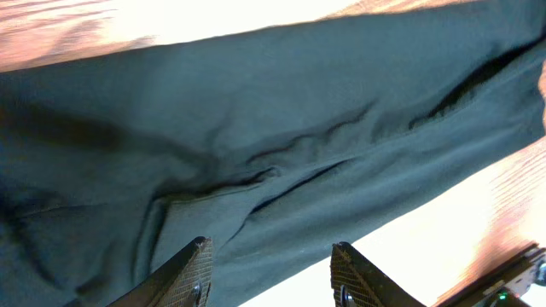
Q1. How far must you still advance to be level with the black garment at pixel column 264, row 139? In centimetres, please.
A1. 13.8cm

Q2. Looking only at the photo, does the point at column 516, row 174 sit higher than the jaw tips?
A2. yes

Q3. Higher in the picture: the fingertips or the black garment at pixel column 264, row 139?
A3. the black garment at pixel column 264, row 139

